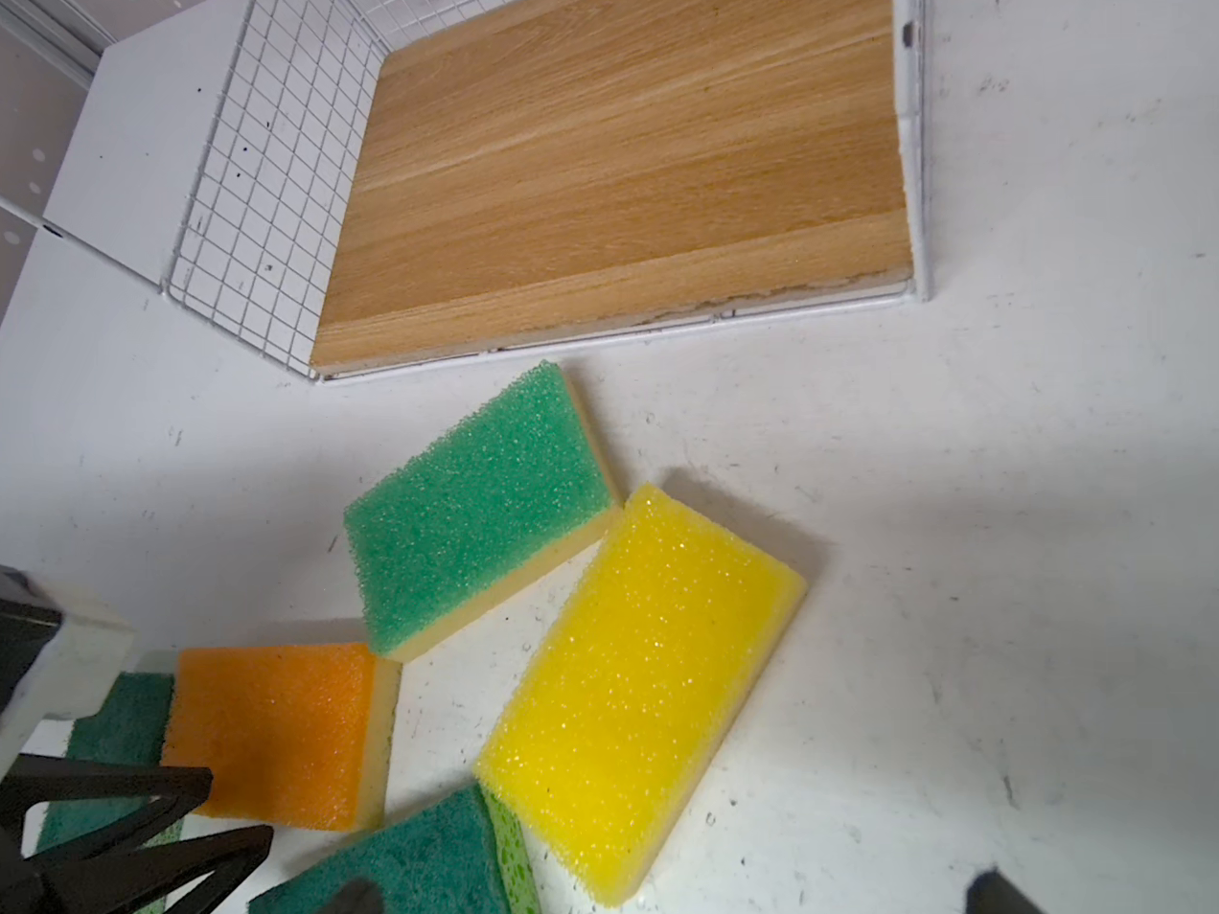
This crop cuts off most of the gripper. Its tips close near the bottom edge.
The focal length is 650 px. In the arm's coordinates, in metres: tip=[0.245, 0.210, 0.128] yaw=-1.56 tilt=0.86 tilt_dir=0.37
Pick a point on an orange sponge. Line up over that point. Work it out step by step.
Orange sponge: at (284, 717)
Where the gripper would land: (813, 830)
Gap right in the picture: about -0.216 m
Gap up in the picture: about 0.037 m
Picture right, in the arm's axes = (cos(yaw), sin(yaw)) = (cos(-1.56), sin(-1.56)) = (0.011, -1.000)
Picture up, in the arm's axes = (-sin(yaw), cos(yaw)) = (1.000, 0.011)
Move = gap right * picture right + gap up * picture up = -0.216 * (0.011, -1.000) + 0.037 * (1.000, 0.011) = (0.035, 0.216) m
Target = tip + move = (0.245, 0.210) + (0.035, 0.216) = (0.280, 0.426) m
Length of the move = sqrt(0.035^2 + 0.216^2) = 0.219 m
Lined up to begin with (within 0.02 m)? 0.219 >= 0.02, so no
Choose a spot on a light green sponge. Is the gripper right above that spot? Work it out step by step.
Light green sponge: at (500, 501)
Where the gripper would land: (813, 830)
Gap right in the picture: about -0.110 m
Gap up in the picture: about 0.111 m
Picture right, in the arm's axes = (cos(yaw), sin(yaw)) = (cos(-1.56), sin(-1.56)) = (0.011, -1.000)
Picture up, in the arm's axes = (-sin(yaw), cos(yaw)) = (1.000, 0.011)
Move = gap right * picture right + gap up * picture up = -0.110 * (0.011, -1.000) + 0.111 * (1.000, 0.011) = (0.110, 0.111) m
Target = tip + move = (0.245, 0.210) + (0.110, 0.111) = (0.355, 0.321) m
Length of the move = sqrt(0.110^2 + 0.111^2) = 0.156 m
Lined up (within 0.02 m)? 0.156 >= 0.02, so no
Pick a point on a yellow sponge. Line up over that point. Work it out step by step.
Yellow sponge: at (648, 664)
Where the gripper would land: (813, 830)
Gap right in the picture: about -0.046 m
Gap up in the picture: about 0.048 m
Picture right, in the arm's axes = (cos(yaw), sin(yaw)) = (cos(-1.56), sin(-1.56)) = (0.011, -1.000)
Picture up, in the arm's axes = (-sin(yaw), cos(yaw)) = (1.000, 0.011)
Move = gap right * picture right + gap up * picture up = -0.046 * (0.011, -1.000) + 0.048 * (1.000, 0.011) = (0.047, 0.047) m
Target = tip + move = (0.245, 0.210) + (0.047, 0.047) = (0.292, 0.257) m
Length of the move = sqrt(0.047^2 + 0.047^2) = 0.066 m
Lined up to begin with (within 0.02 m)? 0.066 >= 0.02, so no
